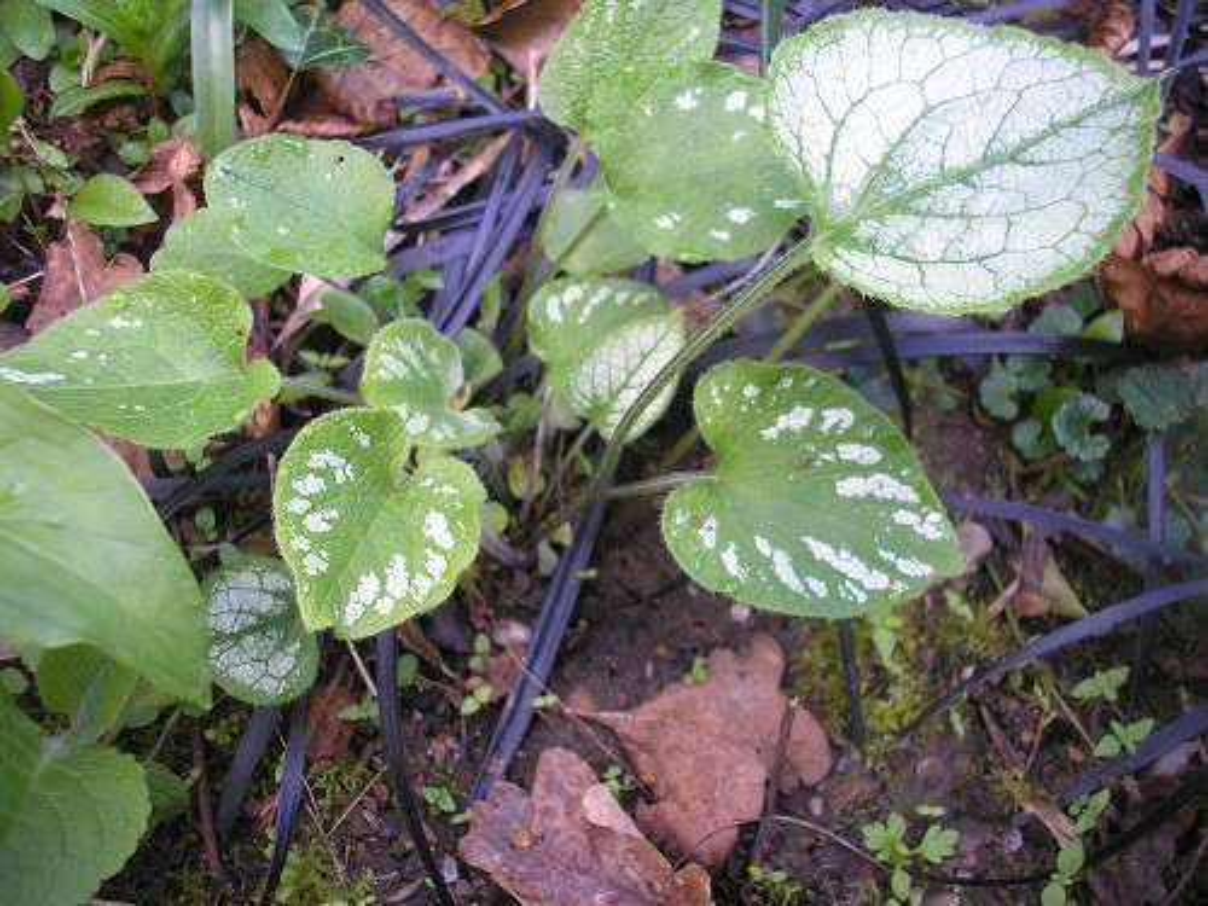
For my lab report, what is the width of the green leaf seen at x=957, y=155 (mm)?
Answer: approximately 88 millimetres
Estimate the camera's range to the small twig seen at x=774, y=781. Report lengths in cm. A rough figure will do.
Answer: approximately 49 centimetres
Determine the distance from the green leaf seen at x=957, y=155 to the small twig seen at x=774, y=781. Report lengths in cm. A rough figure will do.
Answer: approximately 19 centimetres
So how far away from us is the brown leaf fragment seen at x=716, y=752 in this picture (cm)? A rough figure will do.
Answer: approximately 49 centimetres
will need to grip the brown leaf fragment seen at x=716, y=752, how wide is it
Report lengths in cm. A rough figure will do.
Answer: approximately 5 centimetres
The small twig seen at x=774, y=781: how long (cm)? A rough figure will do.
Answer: approximately 5 centimetres
